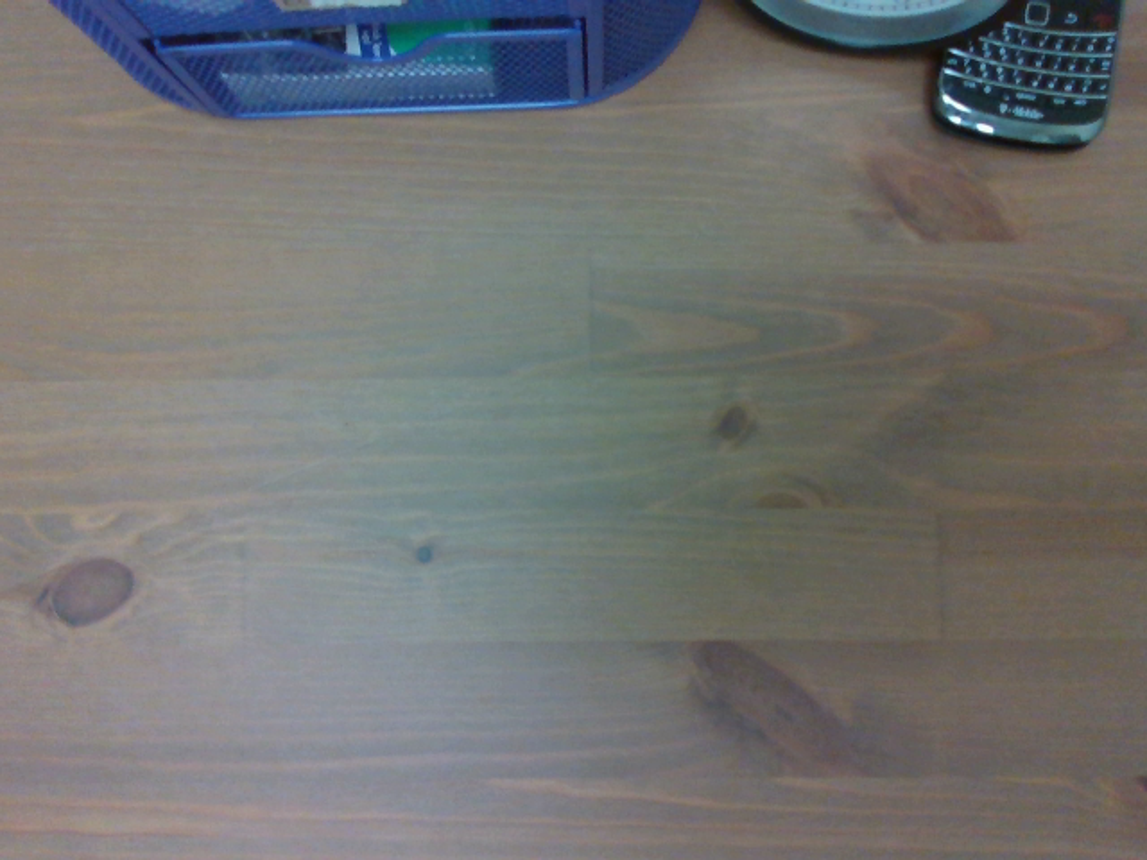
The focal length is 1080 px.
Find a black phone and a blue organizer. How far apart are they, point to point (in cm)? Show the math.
Black phone: at (1029, 79), depth ≈ 35.8 cm
Blue organizer: at (224, 58), depth ≈ 33.6 cm
Difference in the image plane ≈ 25.5 cm
Depth difference = 35.8 - 33.6 = 2.2 cm
Straight-line distance = √(difference in the image plane² + depth difference²) = √(25.5² + 2.2²) = 25.6 cm
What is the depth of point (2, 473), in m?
0.366
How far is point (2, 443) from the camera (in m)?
0.366
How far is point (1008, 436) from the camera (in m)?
0.366
